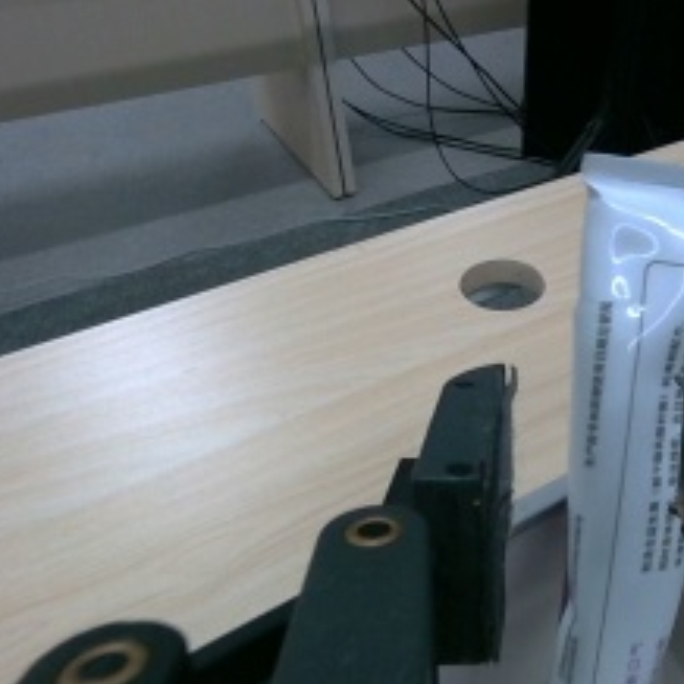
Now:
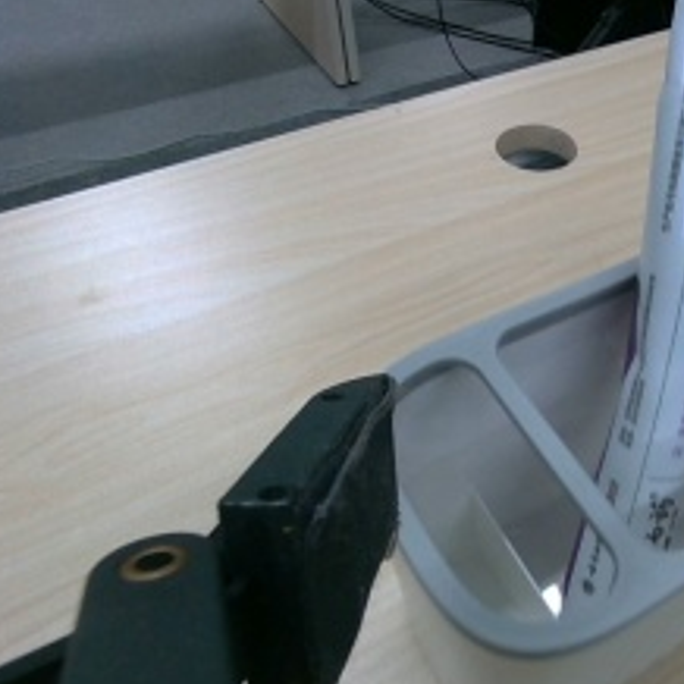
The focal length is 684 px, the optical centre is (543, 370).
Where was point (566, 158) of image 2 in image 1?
[536, 292]
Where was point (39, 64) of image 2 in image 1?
[47, 188]
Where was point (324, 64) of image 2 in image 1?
[321, 178]
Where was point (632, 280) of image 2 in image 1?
[563, 505]
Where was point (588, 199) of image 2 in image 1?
[555, 340]
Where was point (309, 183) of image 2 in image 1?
[260, 334]
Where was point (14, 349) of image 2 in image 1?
out of view
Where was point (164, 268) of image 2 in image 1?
[94, 437]
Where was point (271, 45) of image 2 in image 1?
[271, 162]
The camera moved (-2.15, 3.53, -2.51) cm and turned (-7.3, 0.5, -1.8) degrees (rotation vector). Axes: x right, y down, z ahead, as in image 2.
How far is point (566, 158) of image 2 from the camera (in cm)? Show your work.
Same point in image 1: (536, 292)
Lens distortion: small
Corrected for the turn = (536, 292) rotated by (7.3, -0.5, 1.8) degrees = (534, 202)
Shift in y = 202 - 158 = 44 px
Pixels from centre = 202 - 370 = -168 px
Depth = (focal length · move down - pixels from centre · move ahead) / shift = (684 · 3.53 - (-168) · (-2.51)) / 44 = (2414.52 - 421.68) / 44 = 1992.84 / 44 = 45.3 cm
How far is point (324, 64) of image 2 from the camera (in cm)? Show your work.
Same point in image 1: (321, 178)
Lens distortion: small
Corrected for the turn = (321, 178) rotated by (7.3, -0.5, 1.8) degrees = (312, 72)
Shift in x = 312 - 324 = -12 px
Pixels from centre = 312 - 543 = -231 px
Depth = (focal length · move right - pixels from centre · move ahead) / shift = (684 · (-2.15) - (-231) · (-2.51)) / (-12) = (-1470.6 - 579.81) / (-12) = -2050.41 / (-12) = 170.9 cm
